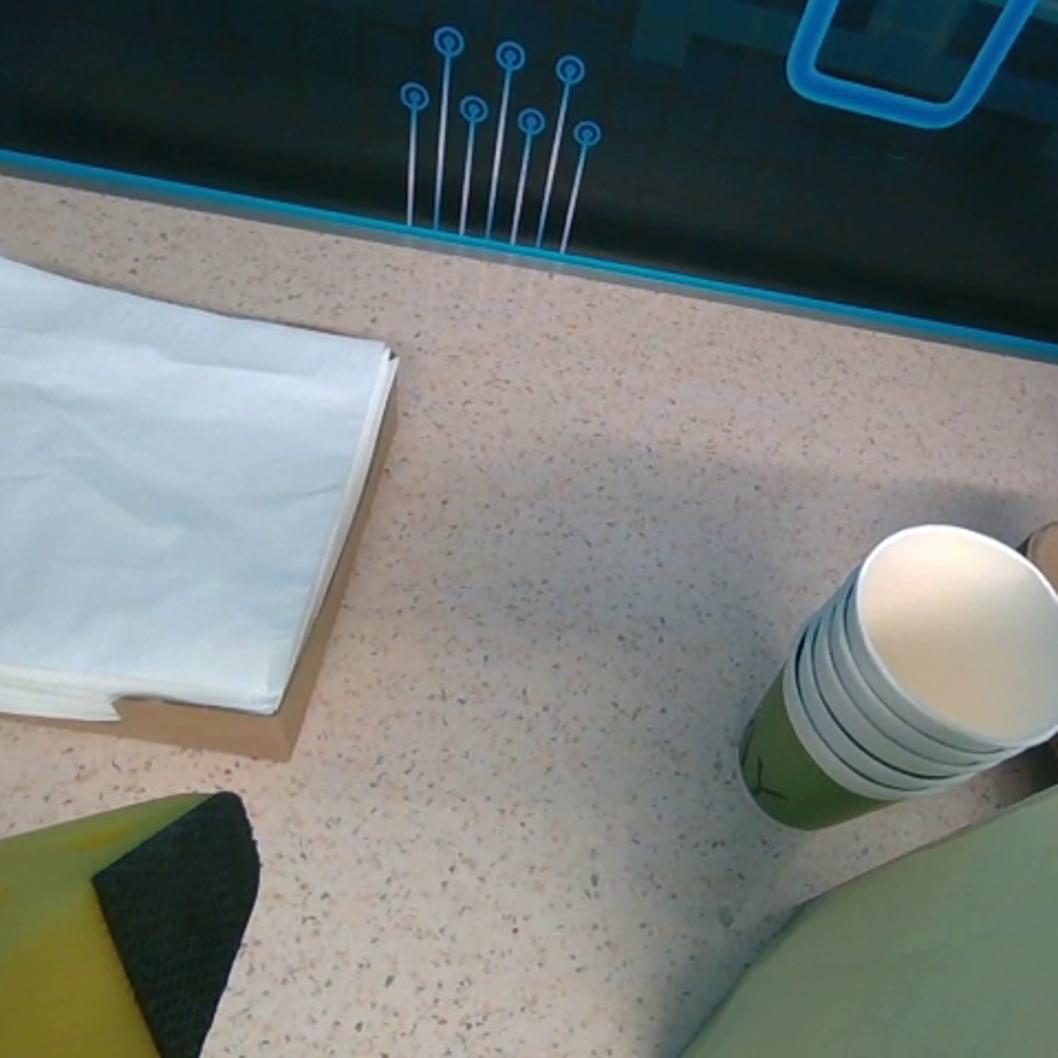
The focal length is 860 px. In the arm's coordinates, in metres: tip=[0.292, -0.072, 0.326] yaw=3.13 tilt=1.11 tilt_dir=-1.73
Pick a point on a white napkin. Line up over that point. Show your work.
White napkin: pixel (162, 461)
Where the gripper would land: (444, 1046)
Gap right in the image ≈ -0.164 m
Gap up in the image ≈ 0.217 m
Image right, in the arm's axes = (cos(yaw), sin(yaw)) = (cos(3.13), sin(3.13)) = (-1.000, 0.012)
Image up, in the arm's axes = (-sin(yaw), cos(yaw)) = (-0.012, -1.000)
Move = gap right × image right + gap up × image up = -0.164 × (-1.000, 0.012) + 0.217 × (-0.012, -1.000) = (0.161, -0.219) m
Goal = tip + move = (0.292, -0.072) + (0.161, -0.219) = (0.453, -0.291) m
Distance to move = √(0.161² + (-0.219)²) = 0.272 m
Lined up before the move (within 0.02 m)? 0.272 ≥ 0.02, so no
